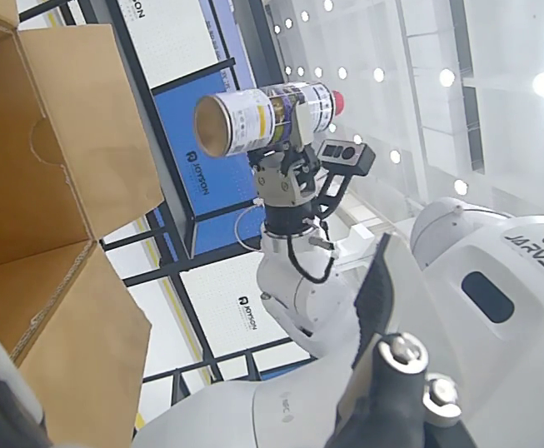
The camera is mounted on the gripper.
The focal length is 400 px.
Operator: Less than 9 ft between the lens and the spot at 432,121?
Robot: no
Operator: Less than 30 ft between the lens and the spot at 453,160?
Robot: yes
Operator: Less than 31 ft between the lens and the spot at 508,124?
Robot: yes
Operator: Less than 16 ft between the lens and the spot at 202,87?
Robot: yes
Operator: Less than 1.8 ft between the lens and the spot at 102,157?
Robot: yes
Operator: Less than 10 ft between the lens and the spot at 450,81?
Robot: no
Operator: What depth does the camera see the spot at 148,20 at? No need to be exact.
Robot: approximately 9 ft
